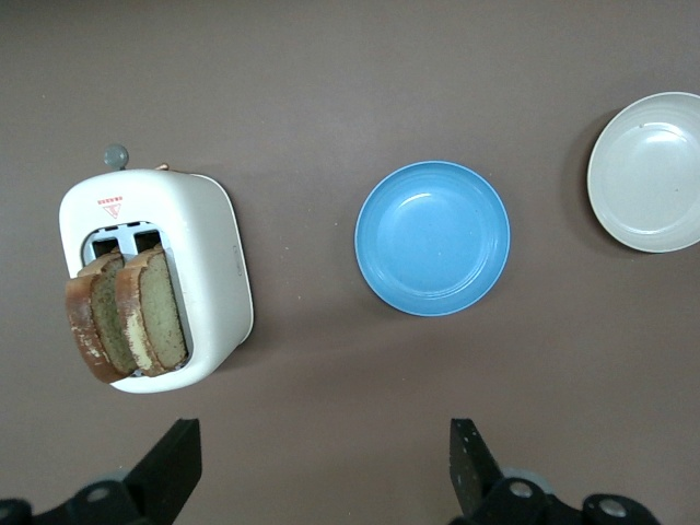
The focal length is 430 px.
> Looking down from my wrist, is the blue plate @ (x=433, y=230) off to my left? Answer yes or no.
no
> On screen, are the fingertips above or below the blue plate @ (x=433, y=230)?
The fingertips appear below the blue plate @ (x=433, y=230) in the image.
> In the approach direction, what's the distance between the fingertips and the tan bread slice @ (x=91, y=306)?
18.1cm or so.
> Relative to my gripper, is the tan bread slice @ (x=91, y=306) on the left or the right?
Left!
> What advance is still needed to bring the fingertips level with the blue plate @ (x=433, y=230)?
40.2cm forward.
